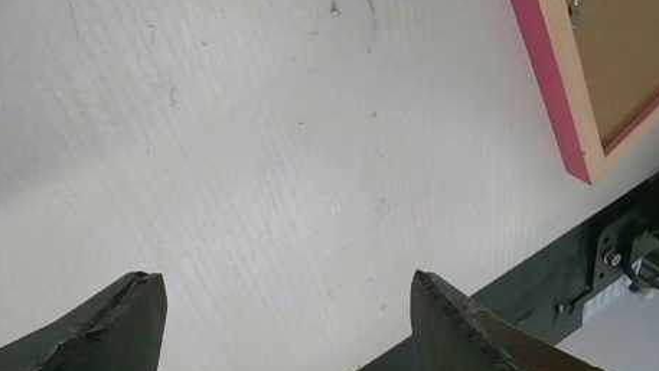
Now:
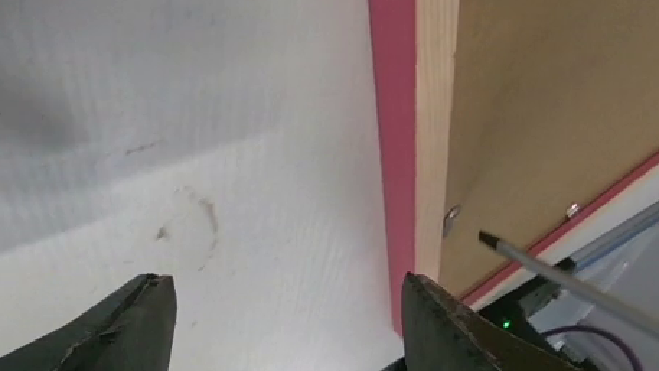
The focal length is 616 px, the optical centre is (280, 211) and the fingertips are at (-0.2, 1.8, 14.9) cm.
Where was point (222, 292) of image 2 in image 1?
[391, 81]
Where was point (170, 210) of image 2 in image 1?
out of view
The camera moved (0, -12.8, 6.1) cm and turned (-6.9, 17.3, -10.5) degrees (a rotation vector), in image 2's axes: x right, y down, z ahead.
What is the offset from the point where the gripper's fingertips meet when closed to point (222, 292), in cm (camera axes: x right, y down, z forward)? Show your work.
Same point in image 1: (391, 81)
Lens distortion: small
With the camera's turn undone = (391, 81) rotated by (6.9, -17.3, 10.5) degrees = (234, 9)
Shift in y = 9 - 292 = -283 px
Pixels from centre = 9 - 211 = -202 px
Depth = (focal length × move down - pixels from centre × move ahead) / shift = (616 × (-12.8) - (-202) × 6.1) / (-283) = (-7884.8 - (-1232.2)) / (-283) = -6652.6 / (-283) = 23.5 cm
Right of the camera = (x - centre x) × depth / focal length = (222 - 280) × 23.5 / 616 = -2.2 cm
Down from the camera = (y - centre y) × depth / focal length = (292 - 211) × 23.5 / 616 = 3.1 cm
Offset = (right, down, depth) - fingertips = (-2.2, 3.1, 23.5) - (-0.2, 1.8, 14.9) = (-2.0, 1.3, 8.6) cm
Between the fingers? no
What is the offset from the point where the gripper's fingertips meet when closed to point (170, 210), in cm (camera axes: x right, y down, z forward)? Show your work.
Same point in image 1: out of view, so can't triangulate
Estimated depth ≈ 18.5 cm
Right of the camera = (x - centre x) × depth / focal length = (170 - 280) × 18.5 / 616 = -3.3 cm
Down from the camera = (y - centre y) × depth / focal length = (210 - 211) × 18.5 / 616 = 0.0 cm
Offset = (right, down, depth) - fingertips = (-3.3, 0.0, 18.5) - (-0.2, 1.8, 14.9) = (-3.1, -1.8, 3.6) cm
Between the fingers? no
